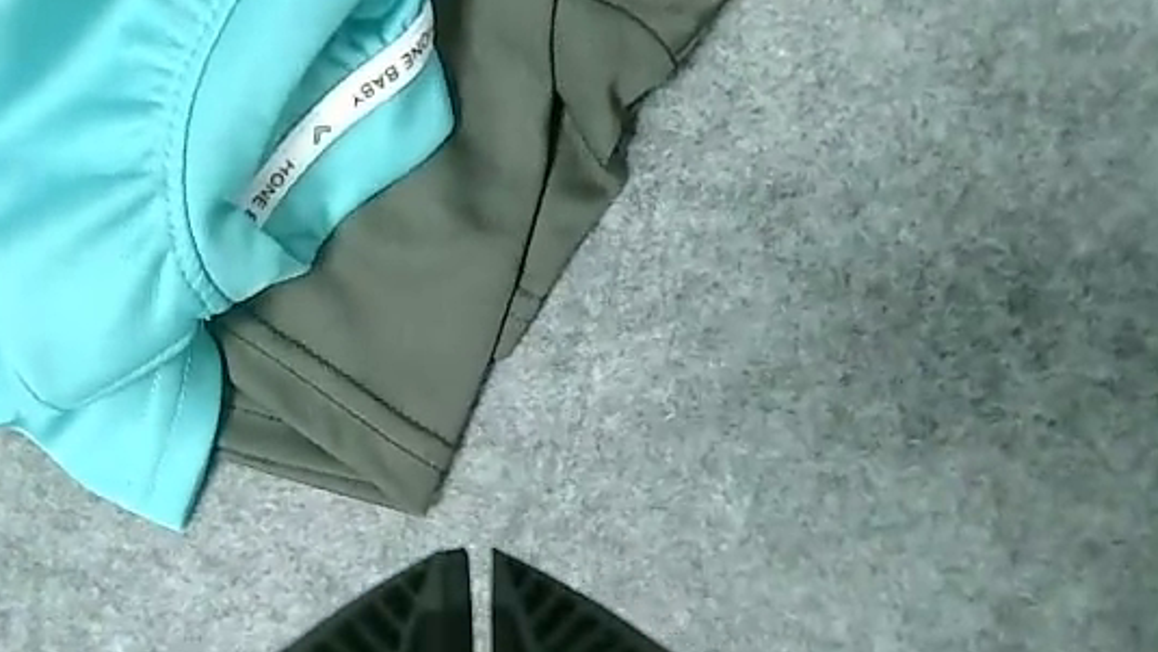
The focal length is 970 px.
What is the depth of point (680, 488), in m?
0.24
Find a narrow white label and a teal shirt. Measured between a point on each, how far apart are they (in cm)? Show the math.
Narrow white label: pixel (397, 63), depth: about 22.1 cm
Teal shirt: pixel (143, 42), depth: about 20.5 cm
Difference in the image plane: about 5.1 cm
Depth difference = 22.1 - 20.5 = 1.6 cm
Total distance = sqrt(difference in the image plane^2 + depth difference^2) = sqrt(5.1^2 + 1.6^2) = 5.3 cm
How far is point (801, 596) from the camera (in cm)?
23.5
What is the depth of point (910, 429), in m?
0.23
